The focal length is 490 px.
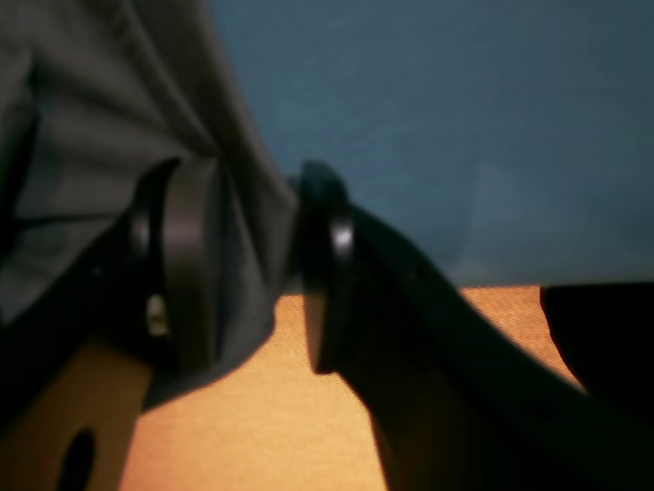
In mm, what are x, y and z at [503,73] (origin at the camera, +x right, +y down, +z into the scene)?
(39, -39, 117)

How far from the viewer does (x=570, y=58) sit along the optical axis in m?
0.12

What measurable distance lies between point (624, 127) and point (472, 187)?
0.04 m

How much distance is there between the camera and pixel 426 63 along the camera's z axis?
11.6cm

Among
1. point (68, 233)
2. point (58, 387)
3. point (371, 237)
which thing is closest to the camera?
point (58, 387)

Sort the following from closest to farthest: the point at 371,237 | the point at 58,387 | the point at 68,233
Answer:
the point at 58,387 < the point at 371,237 < the point at 68,233

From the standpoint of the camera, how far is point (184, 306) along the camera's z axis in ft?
0.28

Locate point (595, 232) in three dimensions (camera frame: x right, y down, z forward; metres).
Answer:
(0.065, -0.004, 0.131)

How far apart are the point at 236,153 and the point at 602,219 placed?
90mm

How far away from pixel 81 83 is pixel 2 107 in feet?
0.08

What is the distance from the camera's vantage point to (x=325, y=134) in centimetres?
12.3

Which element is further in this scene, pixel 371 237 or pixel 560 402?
pixel 371 237

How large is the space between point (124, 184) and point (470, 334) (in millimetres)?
90

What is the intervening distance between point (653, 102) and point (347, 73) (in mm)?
68

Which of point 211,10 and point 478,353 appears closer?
point 478,353

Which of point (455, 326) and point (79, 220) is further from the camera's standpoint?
point (79, 220)

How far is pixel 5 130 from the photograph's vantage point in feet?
0.38

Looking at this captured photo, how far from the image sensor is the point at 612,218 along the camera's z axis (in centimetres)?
12.9

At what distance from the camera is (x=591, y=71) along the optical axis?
4.58 inches

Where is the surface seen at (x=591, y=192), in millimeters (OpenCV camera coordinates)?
(62, -13, 127)

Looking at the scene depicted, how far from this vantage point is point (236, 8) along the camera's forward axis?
0.368 ft

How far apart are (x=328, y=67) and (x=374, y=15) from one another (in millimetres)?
15

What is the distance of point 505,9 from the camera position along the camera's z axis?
4.38 inches
